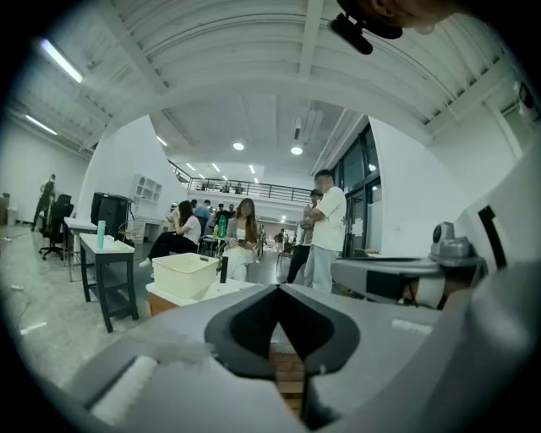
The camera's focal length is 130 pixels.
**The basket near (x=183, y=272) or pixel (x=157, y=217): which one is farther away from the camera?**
pixel (x=157, y=217)

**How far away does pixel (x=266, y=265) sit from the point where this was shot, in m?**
about 3.26m

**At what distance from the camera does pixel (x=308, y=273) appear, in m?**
about 1.38m

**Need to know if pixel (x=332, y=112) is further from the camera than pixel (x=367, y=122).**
yes

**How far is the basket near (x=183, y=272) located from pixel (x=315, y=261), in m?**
about 1.09m

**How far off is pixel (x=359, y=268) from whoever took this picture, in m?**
about 0.10m

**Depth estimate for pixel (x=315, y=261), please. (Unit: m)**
about 1.18m

